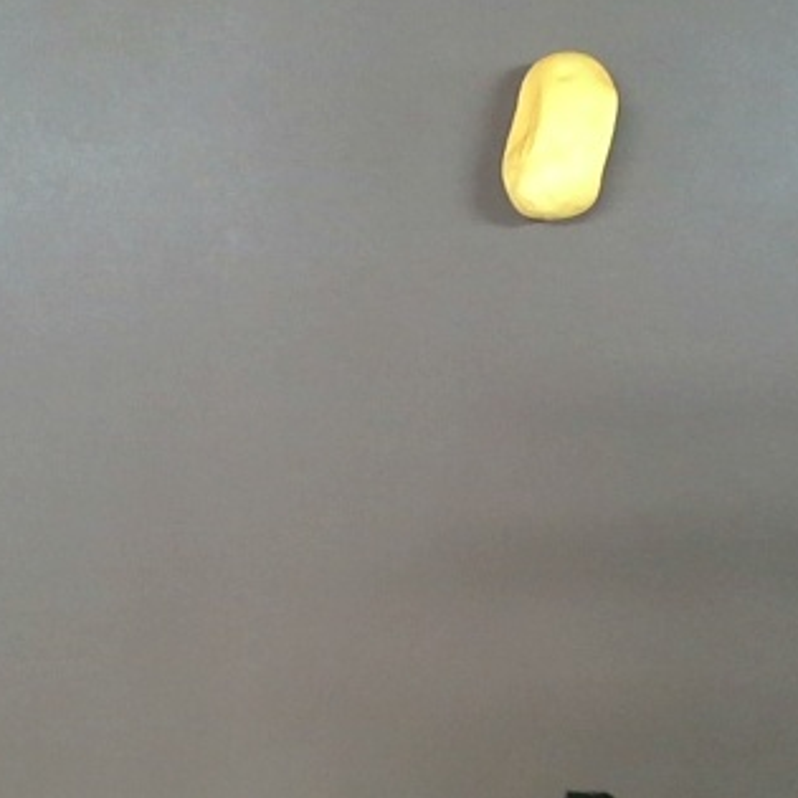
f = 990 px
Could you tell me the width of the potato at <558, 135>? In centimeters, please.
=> approx. 5.8 centimeters
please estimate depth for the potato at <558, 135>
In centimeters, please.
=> approx. 54.2 centimeters
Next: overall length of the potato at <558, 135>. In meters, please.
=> approx. 0.092 meters
